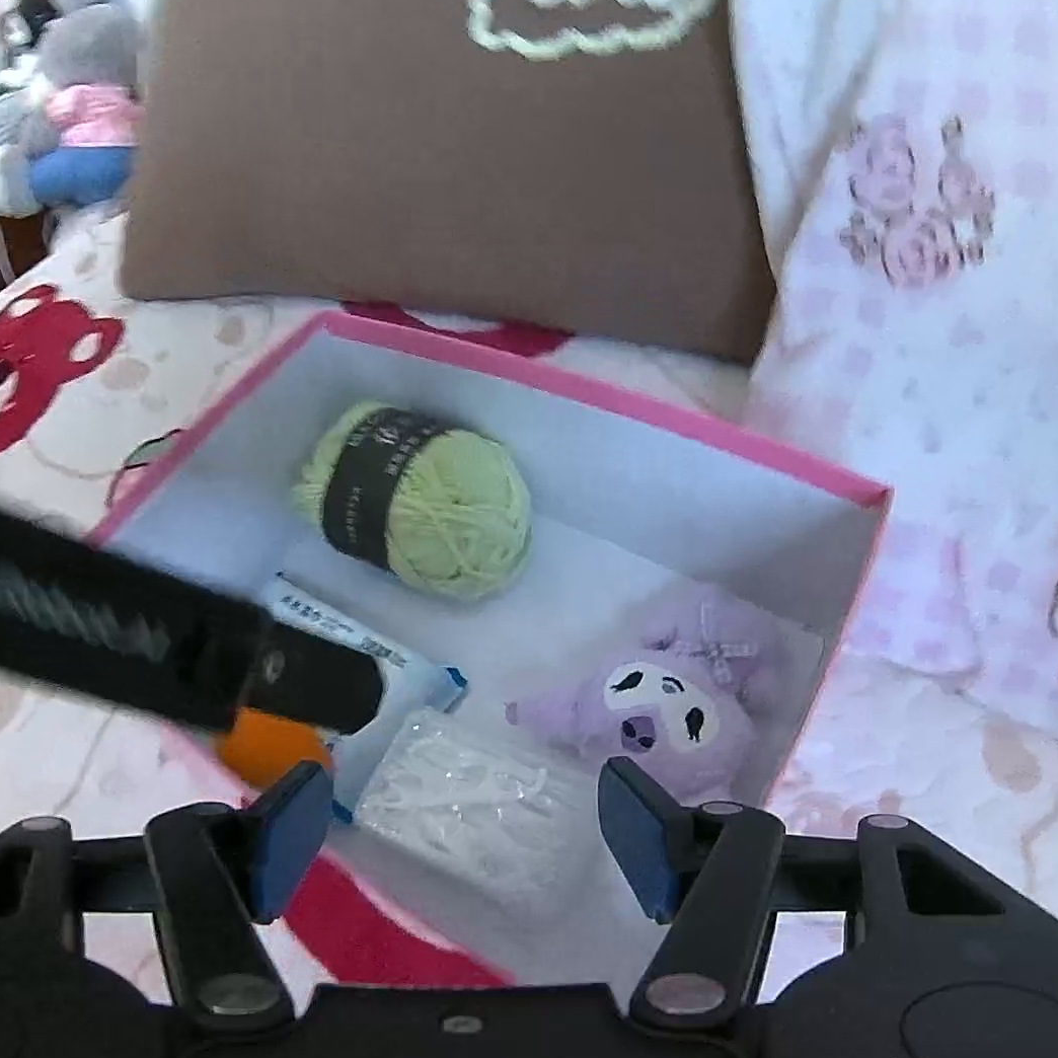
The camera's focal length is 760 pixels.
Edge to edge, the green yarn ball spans 0.075 meters.
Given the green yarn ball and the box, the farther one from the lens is the green yarn ball.
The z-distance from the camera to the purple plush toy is 0.277 meters.
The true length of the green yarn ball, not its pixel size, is 0.115 meters.
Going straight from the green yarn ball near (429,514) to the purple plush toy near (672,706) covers 0.131 meters.
